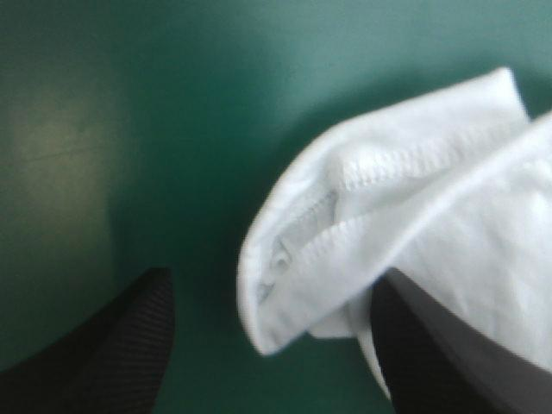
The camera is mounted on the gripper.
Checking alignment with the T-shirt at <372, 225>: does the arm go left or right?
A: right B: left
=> A
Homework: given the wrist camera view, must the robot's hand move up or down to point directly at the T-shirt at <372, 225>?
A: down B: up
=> B
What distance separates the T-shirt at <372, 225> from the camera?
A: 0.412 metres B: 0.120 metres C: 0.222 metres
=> B
